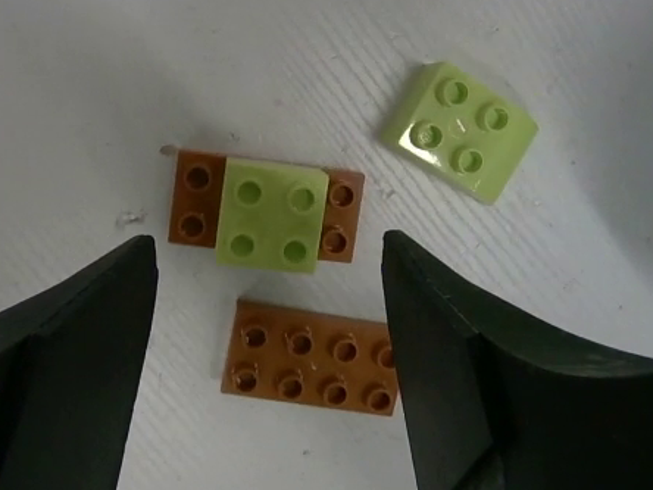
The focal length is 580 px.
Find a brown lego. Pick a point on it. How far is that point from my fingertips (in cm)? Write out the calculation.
Where the fingertips would meet: at (269, 246), depth ≈ 14.9 cm
Brown lego: at (297, 356), depth ≈ 19.9 cm
Ahead = object depth − fingertip depth = 19.9 − 14.9 = 5.0 cm
Right of the fingertips ≈ 0.8 cm
Down from the fingertips ≈ 4.5 cm
Total distance = √(ahead² + right² + down²) = √(5.0² + 0.8² + 4.5²) = 6.8 cm
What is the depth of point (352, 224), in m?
0.200
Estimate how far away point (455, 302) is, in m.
0.095
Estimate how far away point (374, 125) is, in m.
0.206
